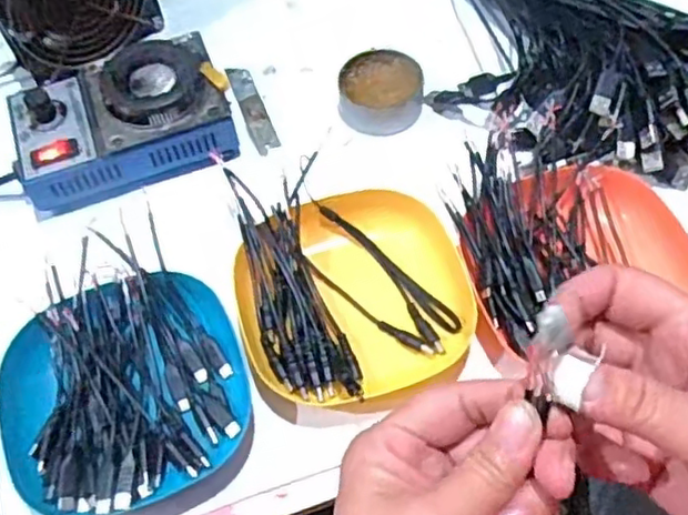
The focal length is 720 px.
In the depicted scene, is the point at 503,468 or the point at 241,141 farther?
the point at 241,141

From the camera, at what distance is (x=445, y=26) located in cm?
59.5

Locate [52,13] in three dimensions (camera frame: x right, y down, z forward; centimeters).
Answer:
(-22.2, -18.5, 55.0)

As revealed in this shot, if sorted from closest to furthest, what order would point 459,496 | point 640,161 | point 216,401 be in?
point 459,496 < point 216,401 < point 640,161

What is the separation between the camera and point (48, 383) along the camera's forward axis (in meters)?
0.431

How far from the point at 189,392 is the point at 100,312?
0.074 meters

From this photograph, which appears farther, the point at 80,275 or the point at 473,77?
the point at 473,77

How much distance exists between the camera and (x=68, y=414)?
421 mm

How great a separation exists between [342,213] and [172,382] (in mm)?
153

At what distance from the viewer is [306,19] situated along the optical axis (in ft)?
2.009

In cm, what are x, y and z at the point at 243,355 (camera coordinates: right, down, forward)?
(-6.0, 5.9, 43.5)

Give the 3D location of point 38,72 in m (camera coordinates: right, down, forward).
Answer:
(-0.239, -0.144, 0.564)

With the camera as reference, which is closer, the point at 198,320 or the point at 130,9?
the point at 198,320

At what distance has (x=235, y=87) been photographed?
0.571 m

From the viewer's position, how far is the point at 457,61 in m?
0.570

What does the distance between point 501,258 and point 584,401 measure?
0.663ft

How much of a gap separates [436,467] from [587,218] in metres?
0.259

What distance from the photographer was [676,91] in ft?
1.566

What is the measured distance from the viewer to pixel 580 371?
0.811 ft

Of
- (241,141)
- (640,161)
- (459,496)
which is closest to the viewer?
(459,496)

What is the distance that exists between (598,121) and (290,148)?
0.218 metres

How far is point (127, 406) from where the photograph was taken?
0.419m

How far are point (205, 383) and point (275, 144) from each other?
0.193m
